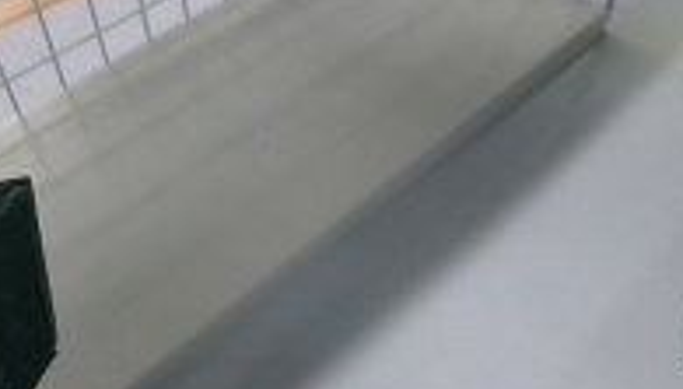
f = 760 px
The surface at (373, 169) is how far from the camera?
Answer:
33.1 cm
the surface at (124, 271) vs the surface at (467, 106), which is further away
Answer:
the surface at (467, 106)
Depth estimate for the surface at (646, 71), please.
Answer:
39.9 cm
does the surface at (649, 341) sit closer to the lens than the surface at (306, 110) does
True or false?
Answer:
true
